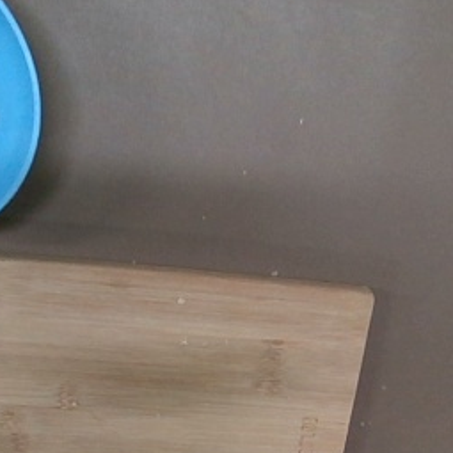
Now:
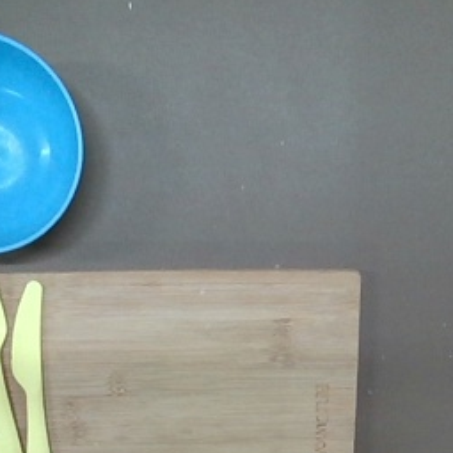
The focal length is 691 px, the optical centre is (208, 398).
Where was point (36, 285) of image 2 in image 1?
out of view
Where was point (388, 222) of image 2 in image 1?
[416, 235]
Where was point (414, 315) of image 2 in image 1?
[428, 345]
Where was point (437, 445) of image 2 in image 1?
out of view
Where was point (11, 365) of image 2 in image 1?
out of view
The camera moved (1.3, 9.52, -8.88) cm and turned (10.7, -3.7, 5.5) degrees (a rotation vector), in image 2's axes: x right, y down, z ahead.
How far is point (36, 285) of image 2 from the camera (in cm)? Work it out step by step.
Match in image 1: out of view, so can't triangulate
Estimated depth ≈ 48.8 cm
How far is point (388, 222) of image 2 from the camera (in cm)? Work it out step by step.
Match in image 1: (416, 235)
Lens distortion: small
With the camera's turn undone = (416, 235) rotated by (-10.7, 3.7, -5.5) degrees = (448, 344)
Disparity in y = 344 − 222 = 122 px
Pixels from centre = 344 − 398 = -54 px
Depth = (focal length × move down − pixels from centre × move ahead) / disparity = (691 × 9.52 − (-54) × (-8.88)) / 122 = (6578.32 − 479.52) / 122 = 6098.8 / 122 = 50.0 cm
